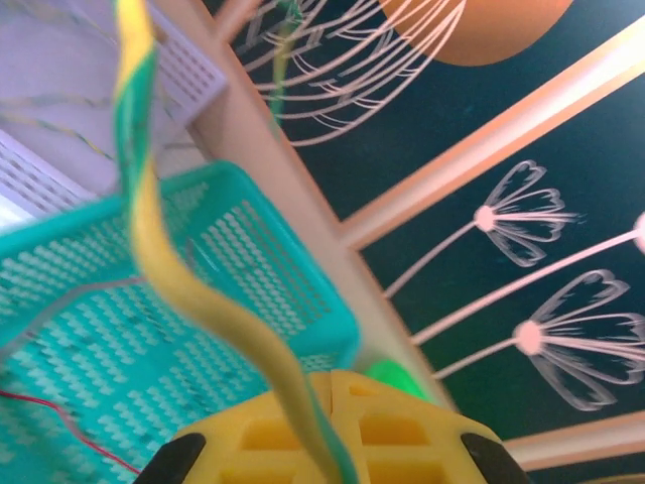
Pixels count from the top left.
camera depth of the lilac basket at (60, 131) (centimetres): 43
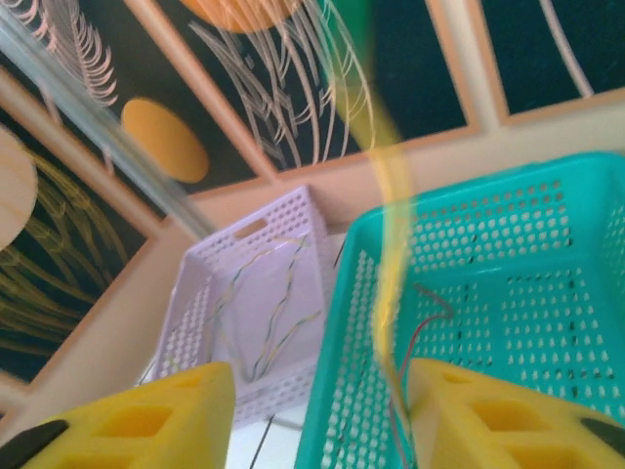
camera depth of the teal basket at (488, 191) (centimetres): 38
